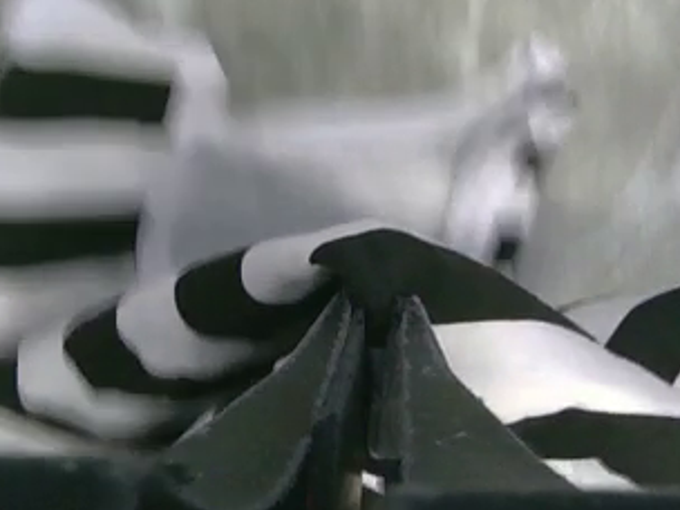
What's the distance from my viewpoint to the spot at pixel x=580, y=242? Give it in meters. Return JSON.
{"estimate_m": 0.374}
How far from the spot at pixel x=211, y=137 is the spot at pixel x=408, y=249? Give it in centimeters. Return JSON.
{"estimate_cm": 12.3}
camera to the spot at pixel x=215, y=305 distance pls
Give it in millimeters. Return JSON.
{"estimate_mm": 182}
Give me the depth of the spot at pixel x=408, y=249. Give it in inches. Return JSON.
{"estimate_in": 6.0}
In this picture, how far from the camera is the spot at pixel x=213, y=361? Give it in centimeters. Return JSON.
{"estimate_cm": 18.9}
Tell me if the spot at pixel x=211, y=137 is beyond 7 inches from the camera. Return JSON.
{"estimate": true}
